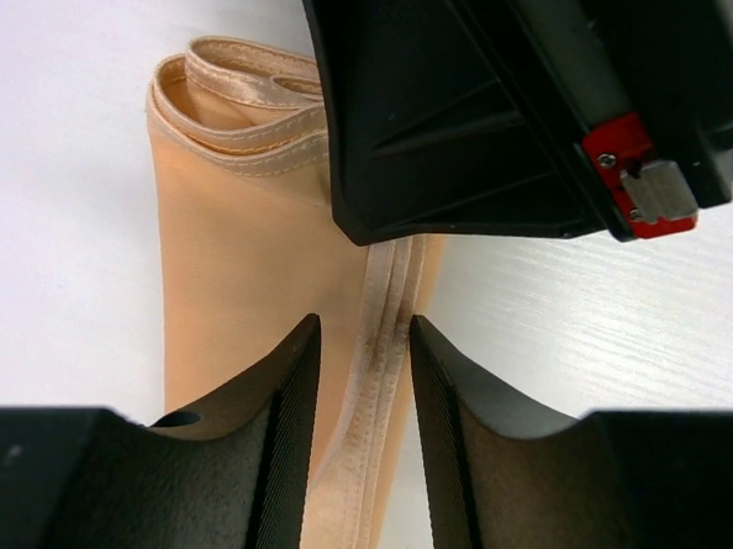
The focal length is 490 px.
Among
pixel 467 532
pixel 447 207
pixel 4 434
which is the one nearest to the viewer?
pixel 4 434

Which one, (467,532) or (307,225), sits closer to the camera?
(467,532)

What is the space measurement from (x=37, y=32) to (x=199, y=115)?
0.208 ft

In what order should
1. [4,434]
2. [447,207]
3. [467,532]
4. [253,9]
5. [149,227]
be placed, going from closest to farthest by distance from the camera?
[4,434]
[467,532]
[447,207]
[253,9]
[149,227]

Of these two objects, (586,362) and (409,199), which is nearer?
(409,199)

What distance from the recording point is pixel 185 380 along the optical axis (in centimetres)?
19.0

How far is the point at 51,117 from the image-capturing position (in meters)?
0.17

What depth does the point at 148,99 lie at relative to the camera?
0.15 m

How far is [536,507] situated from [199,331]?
0.508 feet

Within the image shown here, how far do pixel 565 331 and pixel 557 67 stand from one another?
0.373ft

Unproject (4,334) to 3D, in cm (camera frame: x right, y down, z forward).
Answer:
(-15.7, 2.6, 21.0)

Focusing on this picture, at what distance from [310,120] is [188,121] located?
0.125 feet

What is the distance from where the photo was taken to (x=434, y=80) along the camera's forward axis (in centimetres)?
8.6

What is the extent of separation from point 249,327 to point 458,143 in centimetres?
11.0

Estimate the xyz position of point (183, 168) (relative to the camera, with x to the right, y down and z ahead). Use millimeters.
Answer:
(-59, -34, 156)

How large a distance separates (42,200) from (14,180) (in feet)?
0.04

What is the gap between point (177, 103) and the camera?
0.15 m

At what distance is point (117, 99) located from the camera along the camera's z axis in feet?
0.52

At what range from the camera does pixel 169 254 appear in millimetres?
171

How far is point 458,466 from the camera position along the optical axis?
0.07 meters

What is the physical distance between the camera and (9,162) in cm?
17.8

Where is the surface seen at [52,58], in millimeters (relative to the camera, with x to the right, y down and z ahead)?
(-103, -71, 159)

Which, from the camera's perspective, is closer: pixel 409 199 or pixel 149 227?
pixel 409 199
